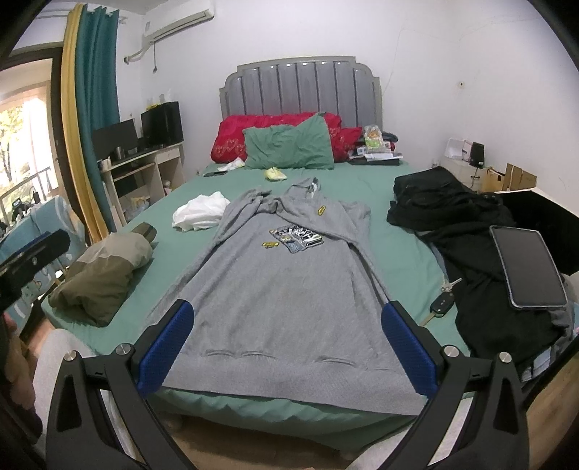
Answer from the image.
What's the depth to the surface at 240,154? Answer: Maybe 1.52 m.
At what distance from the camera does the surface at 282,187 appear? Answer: It's 1.01 m away.
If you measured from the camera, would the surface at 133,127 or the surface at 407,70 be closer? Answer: Looks like the surface at 407,70.
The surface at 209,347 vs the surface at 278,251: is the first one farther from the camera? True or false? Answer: False
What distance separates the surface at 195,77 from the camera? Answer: About 1.58 m.
